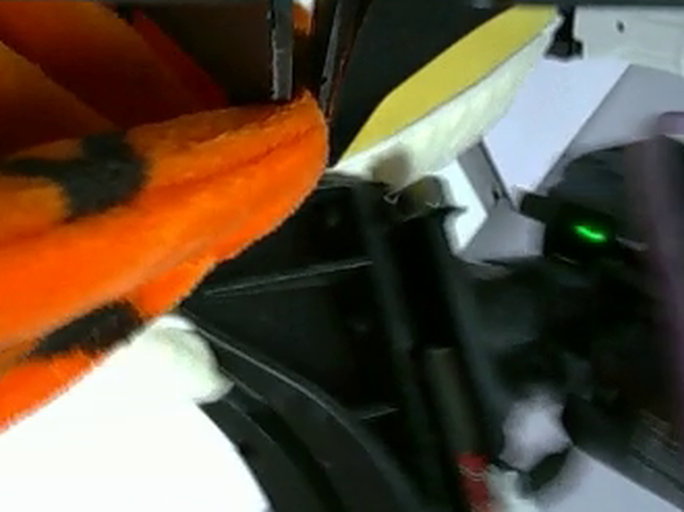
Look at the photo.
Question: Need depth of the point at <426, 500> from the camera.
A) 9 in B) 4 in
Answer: A

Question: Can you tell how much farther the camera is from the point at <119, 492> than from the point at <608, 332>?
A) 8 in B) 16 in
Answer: B

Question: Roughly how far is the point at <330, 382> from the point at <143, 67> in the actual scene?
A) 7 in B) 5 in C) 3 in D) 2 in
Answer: B

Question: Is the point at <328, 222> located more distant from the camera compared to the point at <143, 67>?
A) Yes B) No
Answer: A

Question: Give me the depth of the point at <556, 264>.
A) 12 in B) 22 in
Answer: A

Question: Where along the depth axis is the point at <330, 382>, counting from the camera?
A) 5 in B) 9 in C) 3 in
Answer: B

